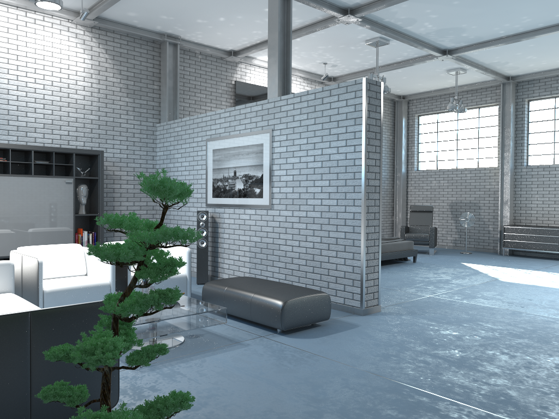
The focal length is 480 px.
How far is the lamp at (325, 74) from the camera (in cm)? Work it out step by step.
Opposite edges: (326, 62), (324, 82)
Actual size ≈ 40.5 cm
Size in pixels = sqrt((326 - 324)^2 + (82 - 62)^2) = 20 px
Depth = focal length * actual size / size in pixels = 480 * 40.5 / 20 = 972.0 cm
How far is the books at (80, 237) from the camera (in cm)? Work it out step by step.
Opposite edges: (79, 228), (79, 243)
Actual size ≈ 23.0 cm
Size in pixels = 243 - 228 = 15 px
Depth = focal length * actual size / size in pixels = 480 * 23.0 / 15 = 736.0 cm
